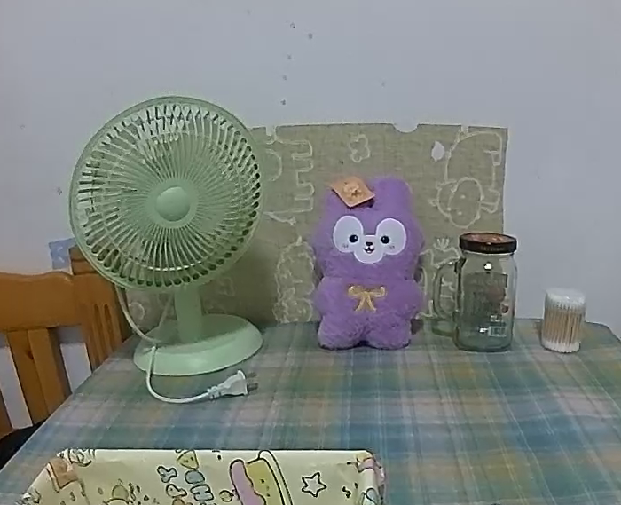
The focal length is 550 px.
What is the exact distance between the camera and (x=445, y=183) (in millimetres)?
735

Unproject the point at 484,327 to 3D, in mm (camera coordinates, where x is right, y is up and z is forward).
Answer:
(216, -90, 649)

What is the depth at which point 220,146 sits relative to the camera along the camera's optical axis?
1.890 feet

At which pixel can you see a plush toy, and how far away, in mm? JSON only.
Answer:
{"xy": [369, 268], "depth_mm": 667}

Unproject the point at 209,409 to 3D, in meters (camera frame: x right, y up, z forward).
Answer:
(-0.107, -0.159, 0.544)

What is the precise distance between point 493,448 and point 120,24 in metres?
0.738

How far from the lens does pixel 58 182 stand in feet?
2.557

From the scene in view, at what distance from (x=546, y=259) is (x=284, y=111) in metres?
0.423

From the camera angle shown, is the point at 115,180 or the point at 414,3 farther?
the point at 414,3

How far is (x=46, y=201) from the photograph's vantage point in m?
0.787

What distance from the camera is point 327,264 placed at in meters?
0.697

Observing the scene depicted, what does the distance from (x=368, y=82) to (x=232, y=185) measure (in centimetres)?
25.6

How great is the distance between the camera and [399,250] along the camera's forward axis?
26.65 inches

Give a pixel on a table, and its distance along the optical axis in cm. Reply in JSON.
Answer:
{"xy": [462, 406], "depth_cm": 51.7}

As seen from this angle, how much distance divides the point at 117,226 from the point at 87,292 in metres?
0.269

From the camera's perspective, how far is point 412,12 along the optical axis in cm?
69.1

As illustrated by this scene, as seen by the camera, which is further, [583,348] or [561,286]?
[561,286]

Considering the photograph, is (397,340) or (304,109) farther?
(304,109)

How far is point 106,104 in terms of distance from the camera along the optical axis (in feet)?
2.464
